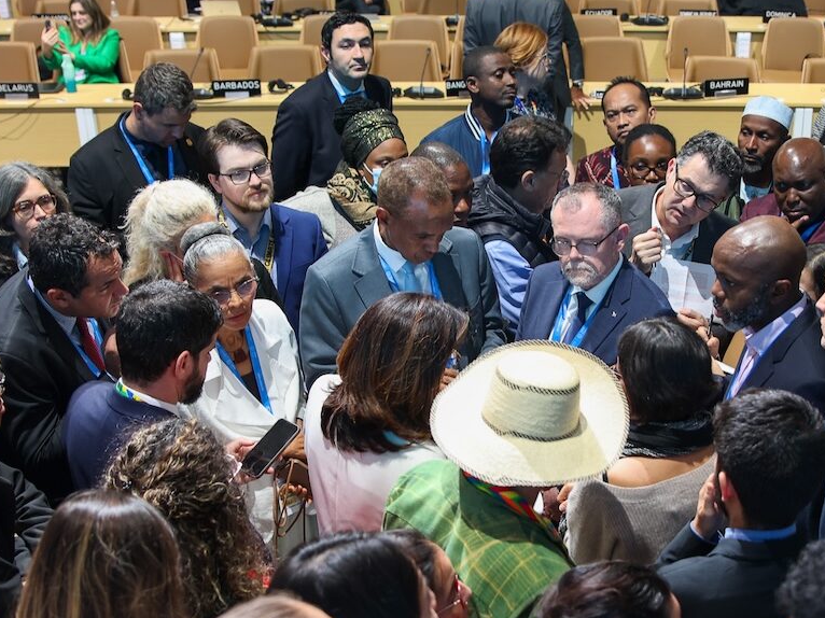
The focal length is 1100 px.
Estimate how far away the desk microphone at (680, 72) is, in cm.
746.9
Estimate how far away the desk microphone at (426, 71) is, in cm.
741.8
